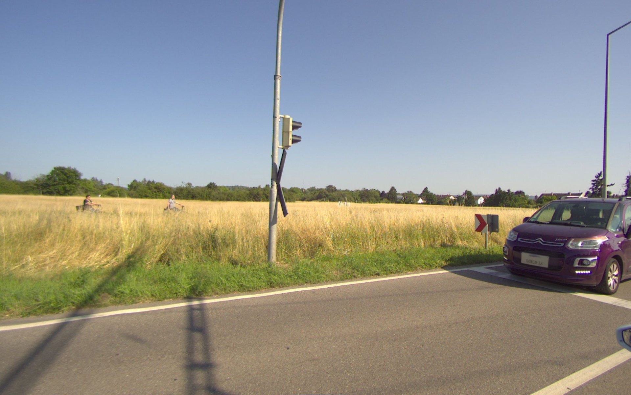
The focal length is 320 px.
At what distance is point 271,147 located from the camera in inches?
246

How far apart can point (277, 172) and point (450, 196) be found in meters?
7.11

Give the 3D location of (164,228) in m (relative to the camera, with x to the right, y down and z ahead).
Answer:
(-3.93, 0.70, 8.27)

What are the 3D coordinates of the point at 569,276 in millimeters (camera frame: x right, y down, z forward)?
(4951, 1442, 6381)

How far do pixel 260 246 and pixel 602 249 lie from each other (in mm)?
6615

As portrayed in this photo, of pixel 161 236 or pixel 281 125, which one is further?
pixel 161 236

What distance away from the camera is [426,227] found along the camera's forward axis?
424 inches

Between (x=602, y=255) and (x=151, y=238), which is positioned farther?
(x=151, y=238)

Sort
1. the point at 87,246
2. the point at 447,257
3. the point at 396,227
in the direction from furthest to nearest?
the point at 396,227 > the point at 447,257 > the point at 87,246

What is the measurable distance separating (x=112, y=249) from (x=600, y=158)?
17.3m

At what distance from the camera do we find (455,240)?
28.7 feet

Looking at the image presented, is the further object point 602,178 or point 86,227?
point 602,178

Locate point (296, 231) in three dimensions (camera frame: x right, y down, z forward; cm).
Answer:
(-54, 76, 802)

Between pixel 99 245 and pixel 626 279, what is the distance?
10.3 metres

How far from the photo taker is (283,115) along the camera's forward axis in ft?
20.8

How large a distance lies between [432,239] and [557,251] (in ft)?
14.3

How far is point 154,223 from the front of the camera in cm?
749

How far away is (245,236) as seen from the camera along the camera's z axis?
7.60 metres

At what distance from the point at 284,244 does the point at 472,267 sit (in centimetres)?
422

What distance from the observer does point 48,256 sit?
5.62 m

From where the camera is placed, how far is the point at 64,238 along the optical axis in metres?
6.10

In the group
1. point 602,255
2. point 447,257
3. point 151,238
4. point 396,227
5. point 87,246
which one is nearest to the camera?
point 602,255

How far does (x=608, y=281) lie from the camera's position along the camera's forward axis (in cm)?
596
